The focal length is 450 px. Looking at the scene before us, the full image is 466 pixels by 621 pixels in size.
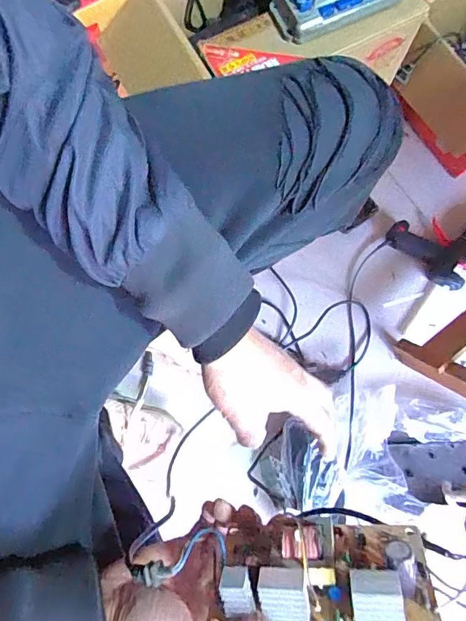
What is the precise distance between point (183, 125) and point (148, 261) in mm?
127

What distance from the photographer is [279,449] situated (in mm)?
662

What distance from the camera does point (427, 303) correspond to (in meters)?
0.81

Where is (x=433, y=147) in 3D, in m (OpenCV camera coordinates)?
(0.383, -0.312, 0.846)

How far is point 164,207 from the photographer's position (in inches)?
11.83

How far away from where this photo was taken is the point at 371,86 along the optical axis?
0.33 m

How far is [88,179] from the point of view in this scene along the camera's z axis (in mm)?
275

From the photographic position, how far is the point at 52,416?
1.119 feet

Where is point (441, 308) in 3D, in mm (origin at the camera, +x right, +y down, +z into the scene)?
(376, -3, 803)

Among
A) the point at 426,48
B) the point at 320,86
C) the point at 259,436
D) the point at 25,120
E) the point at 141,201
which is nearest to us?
the point at 25,120

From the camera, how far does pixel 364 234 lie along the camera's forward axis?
82.7 centimetres

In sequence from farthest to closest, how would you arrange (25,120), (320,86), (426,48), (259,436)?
(426,48)
(259,436)
(320,86)
(25,120)

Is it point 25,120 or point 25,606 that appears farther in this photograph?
point 25,606

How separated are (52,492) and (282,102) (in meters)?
0.35

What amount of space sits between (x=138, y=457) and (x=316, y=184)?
514mm

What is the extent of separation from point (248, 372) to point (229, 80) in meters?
0.23

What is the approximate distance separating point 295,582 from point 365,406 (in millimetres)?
496

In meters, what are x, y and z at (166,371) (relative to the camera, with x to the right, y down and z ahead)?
(-0.113, 0.104, 0.760)

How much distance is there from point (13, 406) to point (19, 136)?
0.19 metres

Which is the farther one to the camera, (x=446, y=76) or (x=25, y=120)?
(x=446, y=76)

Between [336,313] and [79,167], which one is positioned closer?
[79,167]

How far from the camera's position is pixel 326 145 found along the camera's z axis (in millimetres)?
335

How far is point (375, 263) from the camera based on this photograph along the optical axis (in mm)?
821
